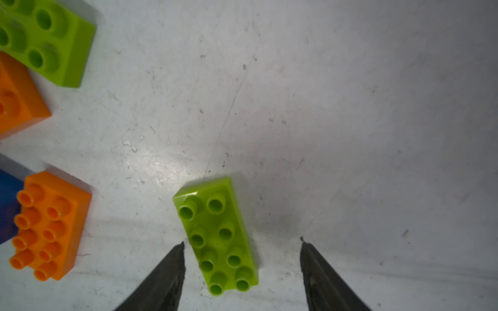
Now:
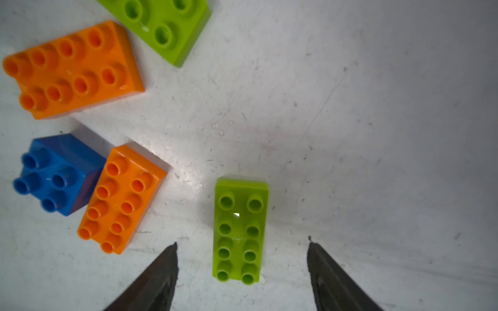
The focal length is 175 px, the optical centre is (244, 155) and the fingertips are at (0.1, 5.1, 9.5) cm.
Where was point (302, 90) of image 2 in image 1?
[205, 95]
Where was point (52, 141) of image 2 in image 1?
out of view
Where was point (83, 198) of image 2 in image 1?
[12, 228]
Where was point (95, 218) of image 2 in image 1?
[22, 248]
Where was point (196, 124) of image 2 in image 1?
[108, 143]
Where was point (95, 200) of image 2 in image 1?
[20, 229]
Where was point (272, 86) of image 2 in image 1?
[173, 95]
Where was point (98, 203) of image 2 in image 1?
[24, 232]
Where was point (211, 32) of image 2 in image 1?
[100, 47]
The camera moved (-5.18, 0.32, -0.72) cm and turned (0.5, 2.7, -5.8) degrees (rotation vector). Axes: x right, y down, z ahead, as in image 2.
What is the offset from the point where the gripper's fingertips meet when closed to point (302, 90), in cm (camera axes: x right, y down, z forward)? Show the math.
In image 1: (205, 95)
Lens distortion: small
With the camera's turn undone = (205, 95) rotated by (-0.5, -2.7, 5.8) degrees = (203, 92)
Disparity in x = 203 - 302 = -99 px
Pixels from centre = 203 - 244 = -41 px
Depth = (focal length * move right - pixels from centre * move ahead) / disparity = (175 * (-5.18) - (-41) * (-0.72)) / (-99) = (-906.5 - 29.52) / (-99) = -936.02 / (-99) = 9.5 cm
Right of the camera ~ 3.1 cm
Down from the camera ~ -3.3 cm
From the fingertips = (right, down, depth) - fingertips = (3.1, -3.3, 9.5) - (0.1, 5.1, 9.5) = (3.0, -8.4, 0.0) cm
Would closing now pinch that exact spot? no
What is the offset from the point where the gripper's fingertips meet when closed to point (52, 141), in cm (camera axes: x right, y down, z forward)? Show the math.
In image 1: out of view, so can't triangulate
Depth by eye ~ 9.5 cm
Right of the camera = (x - centre x) * depth / focal length = (52 - 244) * 9.5 / 175 = -10.4 cm
Down from the camera = (y - centre y) * depth / focal length = (141 - 155) * 9.5 / 175 = -0.8 cm
From the fingertips = (right, down, depth) - fingertips = (-10.4, -0.8, 9.5) - (0.1, 5.1, 9.5) = (-10.5, -5.9, 0.0) cm
Would closing now pinch that exact spot? no
